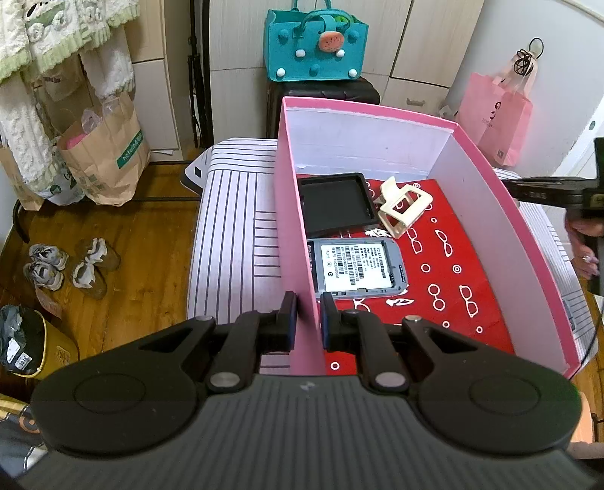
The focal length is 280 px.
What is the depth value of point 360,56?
29.0 inches.
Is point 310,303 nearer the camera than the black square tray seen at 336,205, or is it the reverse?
Point 310,303.
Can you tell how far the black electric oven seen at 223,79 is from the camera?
Not in frame.
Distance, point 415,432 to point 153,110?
50.3 inches.
